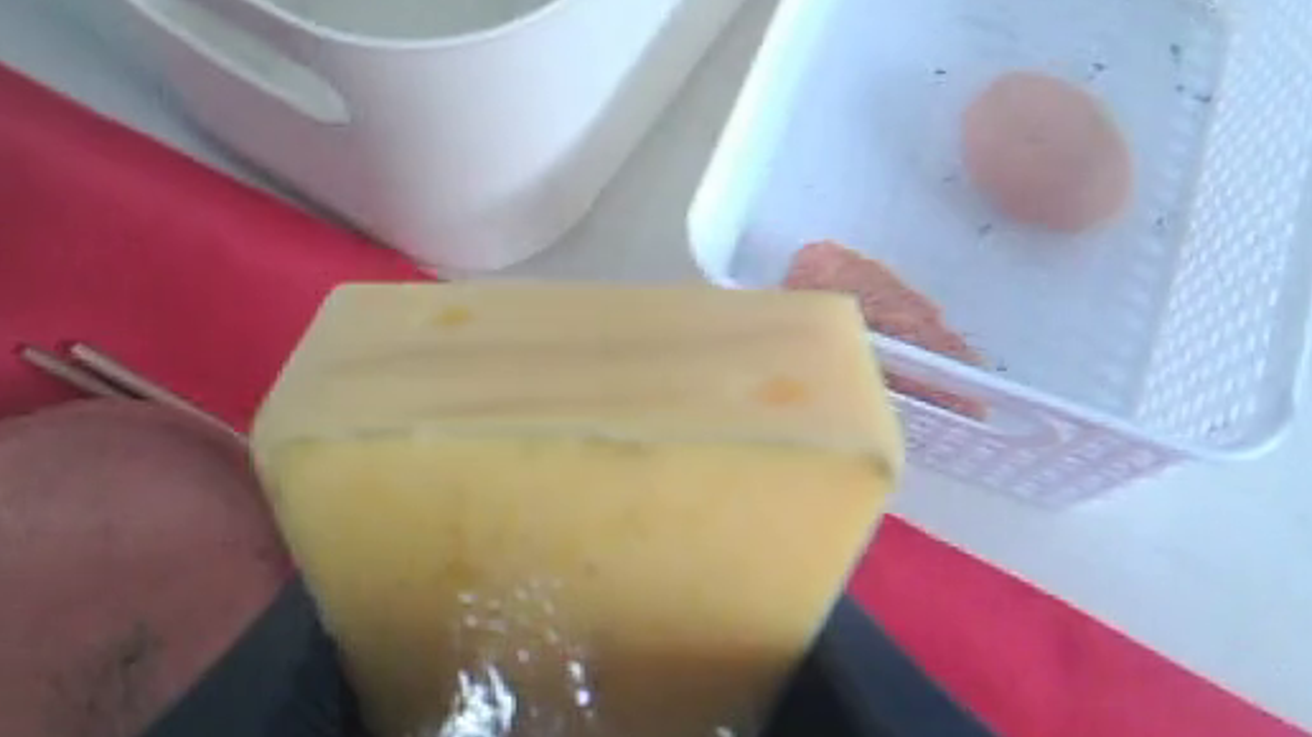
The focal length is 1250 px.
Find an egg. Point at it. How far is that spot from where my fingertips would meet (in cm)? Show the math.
Where the fingertips would meet: at (570, 653), depth ≈ 12.0 cm
Egg: at (1043, 146), depth ≈ 41.6 cm
Forward = object depth - fingertip depth = 41.6 - 12.0 = 29.6 cm
Right of the fingertips ≈ 16.0 cm
Down from the fingertips ≈ -8.5 cm
Straight-line distance = √(forward² + right² + down²) = √(29.6² + 16.0² + (-8.5)²) = 34.7 cm
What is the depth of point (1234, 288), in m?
0.341
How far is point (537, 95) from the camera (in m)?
0.310
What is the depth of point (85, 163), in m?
0.423
